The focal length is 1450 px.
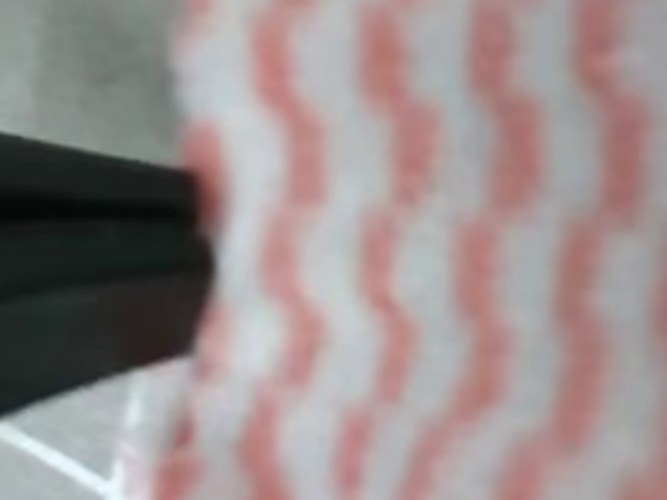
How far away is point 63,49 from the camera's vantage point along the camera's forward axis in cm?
19.7

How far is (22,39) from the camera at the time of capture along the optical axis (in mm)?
201

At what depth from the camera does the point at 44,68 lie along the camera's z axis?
0.654 ft

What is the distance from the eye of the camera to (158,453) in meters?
0.191

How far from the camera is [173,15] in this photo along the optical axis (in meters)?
0.187

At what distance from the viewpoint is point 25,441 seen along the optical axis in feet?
0.684

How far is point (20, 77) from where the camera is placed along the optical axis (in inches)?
7.95

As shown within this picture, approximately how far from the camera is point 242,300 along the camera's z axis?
0.565 feet
